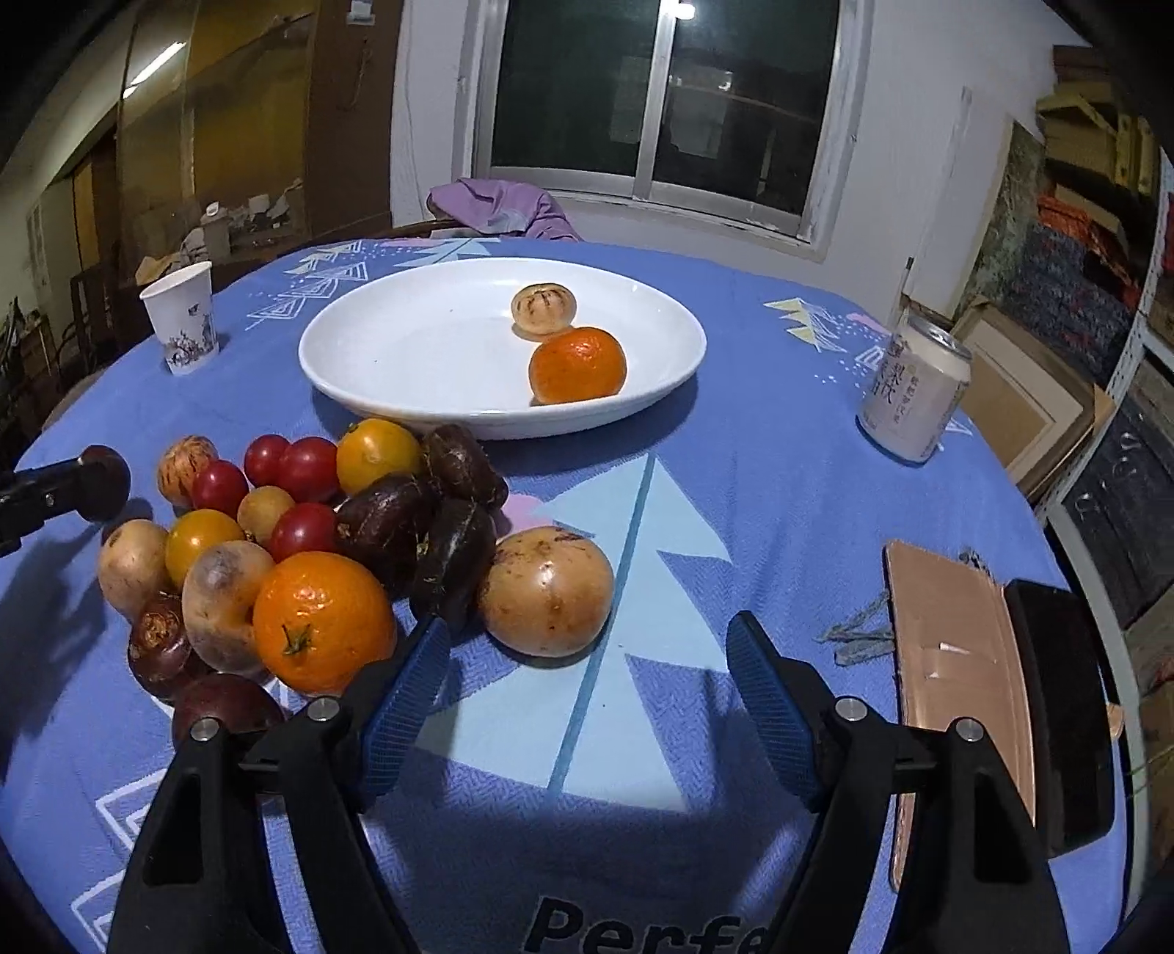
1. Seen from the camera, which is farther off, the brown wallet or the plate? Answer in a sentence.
That would be the plate.
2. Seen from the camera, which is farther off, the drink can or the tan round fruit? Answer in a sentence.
That would be the drink can.
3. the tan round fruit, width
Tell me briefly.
Looks like 3.8 cm.
